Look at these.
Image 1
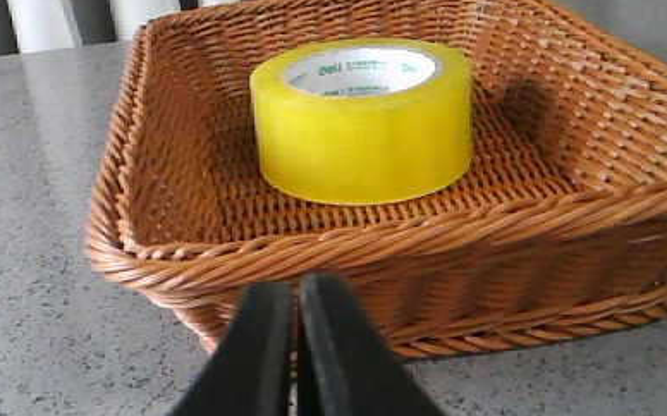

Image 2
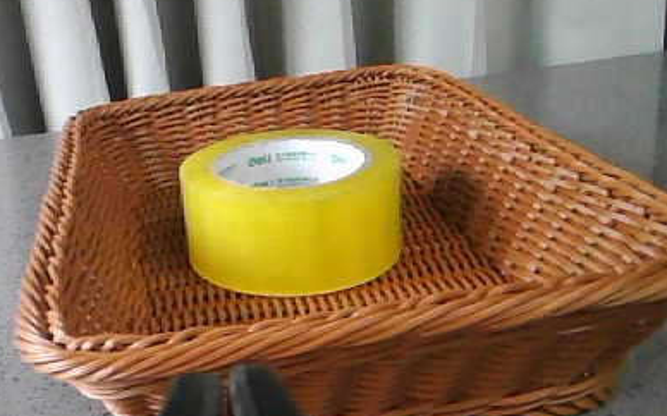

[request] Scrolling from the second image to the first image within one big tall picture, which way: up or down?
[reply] down
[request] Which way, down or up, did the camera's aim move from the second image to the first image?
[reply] down
